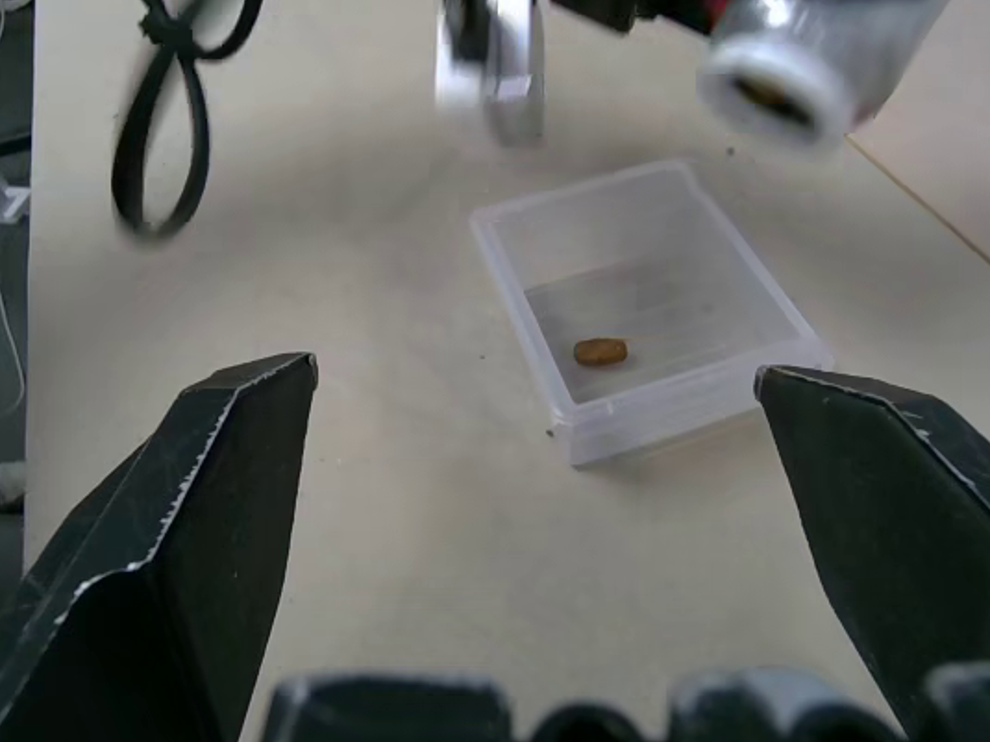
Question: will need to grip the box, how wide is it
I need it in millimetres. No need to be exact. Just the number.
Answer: 101

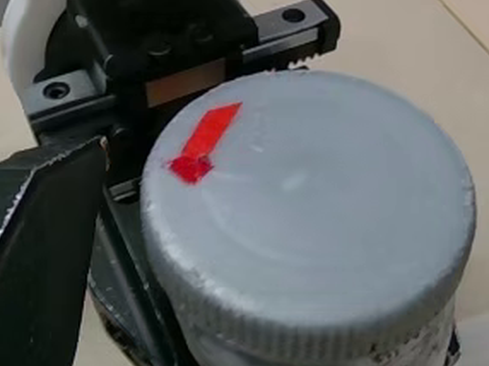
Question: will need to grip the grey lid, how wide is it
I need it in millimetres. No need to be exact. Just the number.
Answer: 45

